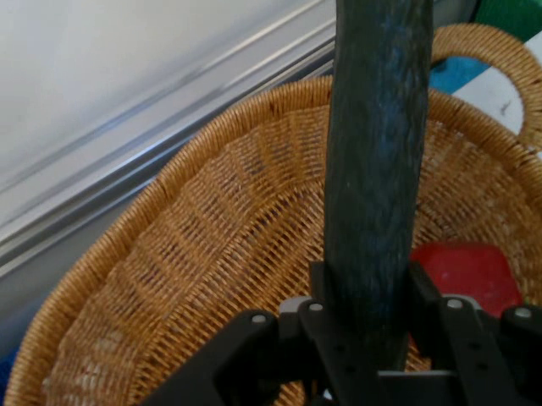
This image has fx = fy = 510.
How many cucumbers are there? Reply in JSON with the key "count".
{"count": 1}
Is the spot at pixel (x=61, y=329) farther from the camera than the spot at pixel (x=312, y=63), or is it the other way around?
spot at pixel (x=312, y=63)
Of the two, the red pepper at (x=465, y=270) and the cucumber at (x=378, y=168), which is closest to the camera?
cucumber
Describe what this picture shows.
A black gripper holds a long dark green cucumber over a brown wicker basket with a shiny red object inside.
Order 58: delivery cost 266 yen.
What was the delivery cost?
266 yen
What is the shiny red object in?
The shiny red object is in a woven wicker basket.
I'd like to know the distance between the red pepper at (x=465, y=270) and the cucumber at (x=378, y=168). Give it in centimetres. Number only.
18.6
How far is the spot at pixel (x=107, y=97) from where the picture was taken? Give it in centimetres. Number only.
49.7
